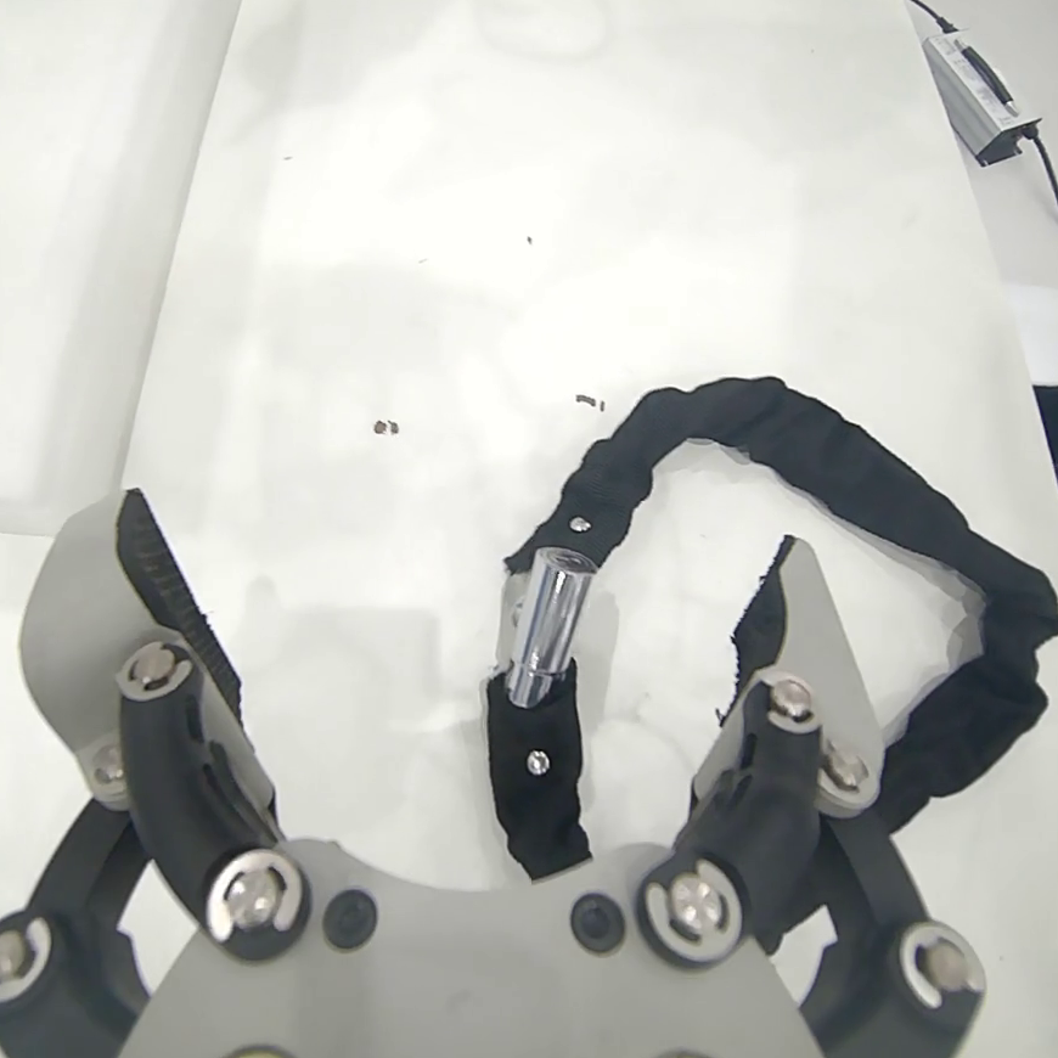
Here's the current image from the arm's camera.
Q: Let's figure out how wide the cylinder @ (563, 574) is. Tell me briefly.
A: Roughly 1.7 centimetres.
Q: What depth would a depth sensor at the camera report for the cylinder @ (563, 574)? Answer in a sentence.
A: That's 17.0 centimetres.
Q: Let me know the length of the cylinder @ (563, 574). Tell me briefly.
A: Probably 5.0 centimetres.
